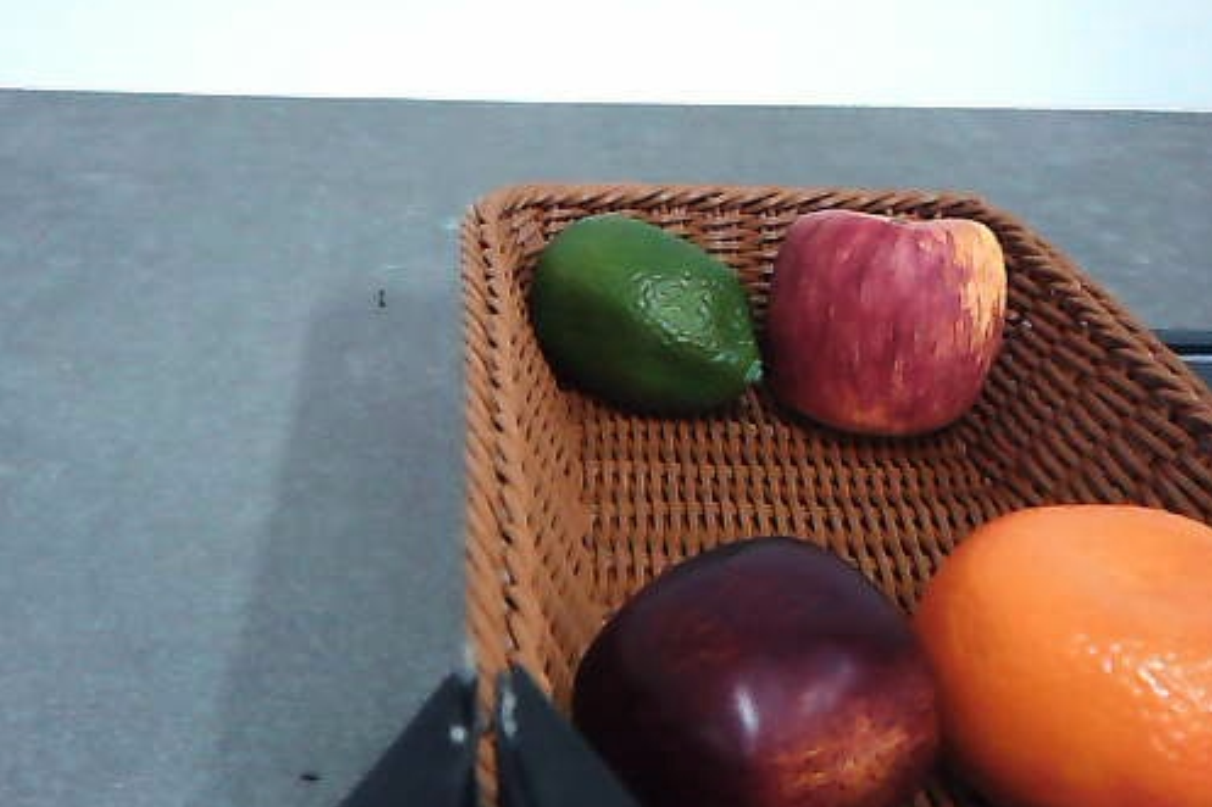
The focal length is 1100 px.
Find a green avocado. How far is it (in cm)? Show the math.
Position in the image: (642, 318)
Endpoints: (537, 267), (760, 378)
Size in the image = √((760 - 537)² + (378 - 267)²) = 249 px
Physical size ≈ 8.0 cm
Depth = focal length · physical size / size in the image = 1100 · 8.0 / 249 = 35.3 cm
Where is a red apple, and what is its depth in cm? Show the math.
Position in the image: (886, 305)
Endpoints: (876, 431), (893, 220)
Size in the image = √((893 - 876)² + (431 - 220)²) = 212 px
Physical size ≈ 6.3 cm
Depth = focal length · physical size / size in the image = 1100 · 6.3 / 212 = 32.7 cm
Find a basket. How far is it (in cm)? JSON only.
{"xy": [588, 493], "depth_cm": 33.4}
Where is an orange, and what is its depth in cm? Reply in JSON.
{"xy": [1081, 627], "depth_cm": 20.9}
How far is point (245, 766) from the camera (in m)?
0.26
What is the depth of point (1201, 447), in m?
0.28
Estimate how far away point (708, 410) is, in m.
0.36
